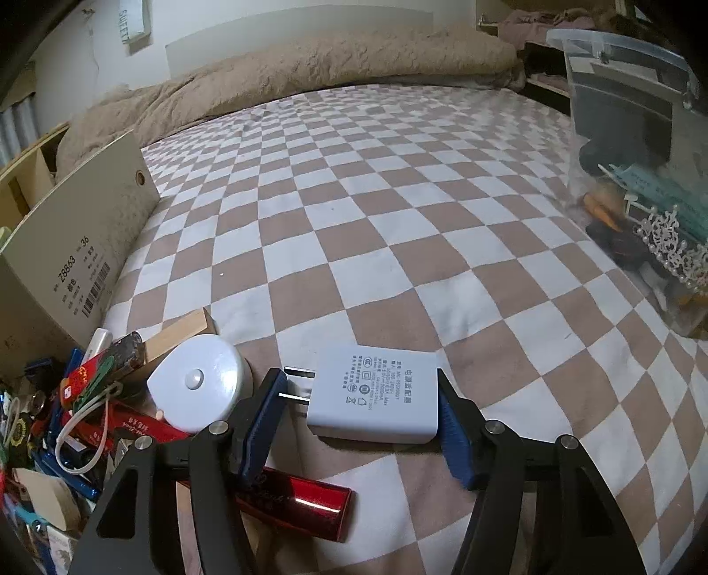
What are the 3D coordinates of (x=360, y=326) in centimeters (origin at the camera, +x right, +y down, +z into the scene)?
(0.2, 1.1, 13.6)

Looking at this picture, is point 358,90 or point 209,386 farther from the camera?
point 358,90

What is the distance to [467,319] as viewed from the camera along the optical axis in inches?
5.22

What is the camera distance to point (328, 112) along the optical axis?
45.3cm

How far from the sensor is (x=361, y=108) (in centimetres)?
44.5

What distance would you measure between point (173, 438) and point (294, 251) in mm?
135

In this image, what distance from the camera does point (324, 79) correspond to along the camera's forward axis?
630 mm

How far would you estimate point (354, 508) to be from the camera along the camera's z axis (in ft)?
0.263

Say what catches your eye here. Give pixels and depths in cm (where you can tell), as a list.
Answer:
- cardboard box (79, 247)
- white power adapter (376, 393): 9.3 cm
- clear plastic bin (620, 132)

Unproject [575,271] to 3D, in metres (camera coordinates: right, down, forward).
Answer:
(0.157, -0.024, 0.149)

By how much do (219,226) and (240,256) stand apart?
58mm

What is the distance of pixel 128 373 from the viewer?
106 millimetres

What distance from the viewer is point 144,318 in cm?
15.1

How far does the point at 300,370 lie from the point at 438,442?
65mm

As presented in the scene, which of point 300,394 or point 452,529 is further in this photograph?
point 300,394

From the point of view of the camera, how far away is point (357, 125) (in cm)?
37.2

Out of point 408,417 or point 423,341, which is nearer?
point 408,417
